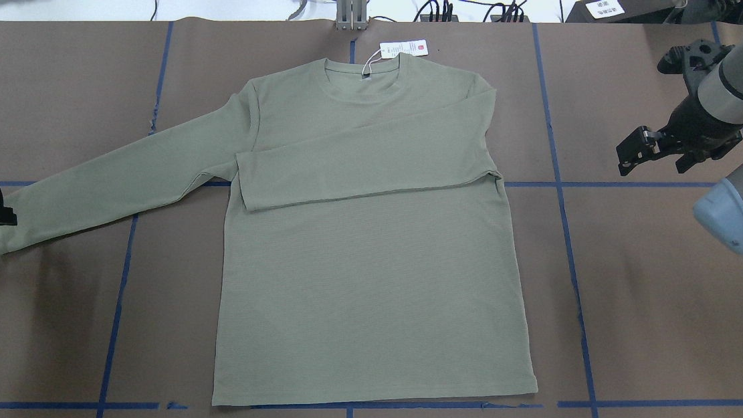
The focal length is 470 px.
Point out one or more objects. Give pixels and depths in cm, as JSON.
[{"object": "aluminium frame post", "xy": [350, 15], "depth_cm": 98.9}, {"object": "white paper hang tag", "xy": [416, 47], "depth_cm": 101.8}]
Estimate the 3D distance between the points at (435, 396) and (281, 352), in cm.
26.4
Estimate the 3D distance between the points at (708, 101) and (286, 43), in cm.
78.9
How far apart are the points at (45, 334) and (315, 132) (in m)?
0.599
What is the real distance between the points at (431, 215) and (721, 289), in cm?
53.1
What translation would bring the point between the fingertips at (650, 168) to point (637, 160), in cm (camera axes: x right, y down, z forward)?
-5.0, -0.4, -5.0
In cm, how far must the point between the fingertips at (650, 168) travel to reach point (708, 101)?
18.6
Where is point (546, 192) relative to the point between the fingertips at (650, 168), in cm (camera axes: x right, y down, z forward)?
-10.0, 2.0, 16.4
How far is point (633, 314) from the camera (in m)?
0.819
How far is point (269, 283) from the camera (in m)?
0.826
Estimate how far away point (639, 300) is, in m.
0.824
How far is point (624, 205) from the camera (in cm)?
89.1
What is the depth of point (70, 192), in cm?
88.7
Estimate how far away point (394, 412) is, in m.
0.757
